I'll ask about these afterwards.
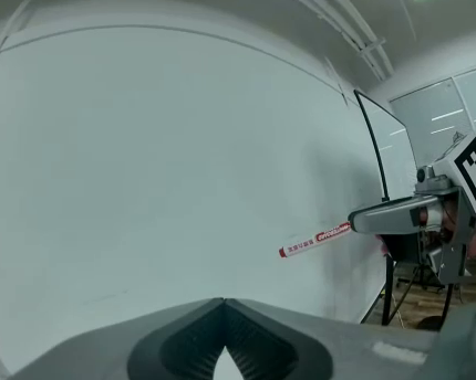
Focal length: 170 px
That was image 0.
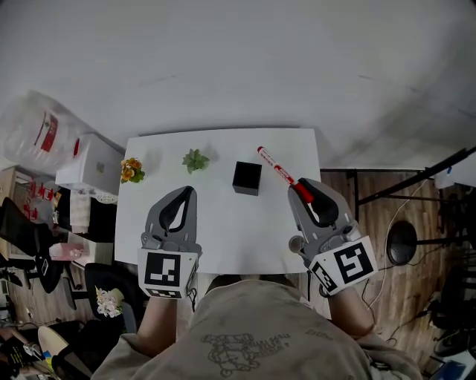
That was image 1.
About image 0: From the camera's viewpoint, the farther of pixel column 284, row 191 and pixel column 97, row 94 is pixel column 284, row 191.
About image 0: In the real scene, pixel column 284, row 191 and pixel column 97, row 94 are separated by 79.9 centimetres, point to point.
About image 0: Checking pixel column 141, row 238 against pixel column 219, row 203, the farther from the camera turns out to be pixel column 219, row 203.
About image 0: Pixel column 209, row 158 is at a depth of 57.4 centimetres.
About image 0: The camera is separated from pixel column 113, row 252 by 35.8 centimetres.
